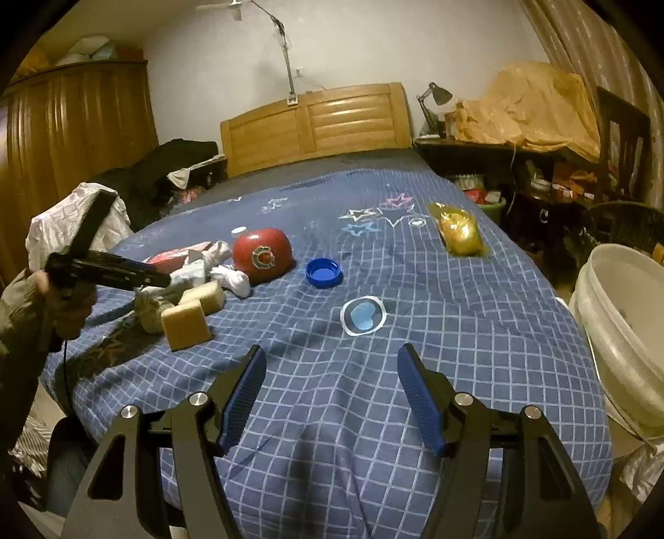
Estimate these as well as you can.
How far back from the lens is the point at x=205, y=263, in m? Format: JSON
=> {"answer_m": 0.336}
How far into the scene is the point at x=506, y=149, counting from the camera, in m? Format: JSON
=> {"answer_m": 0.872}
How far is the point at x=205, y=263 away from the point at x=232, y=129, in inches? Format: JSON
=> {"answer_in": 77.4}
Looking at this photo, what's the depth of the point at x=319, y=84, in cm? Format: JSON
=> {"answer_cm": 146.6}
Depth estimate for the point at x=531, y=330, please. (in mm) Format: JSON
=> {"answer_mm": 152}
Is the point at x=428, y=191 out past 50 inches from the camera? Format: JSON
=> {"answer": false}
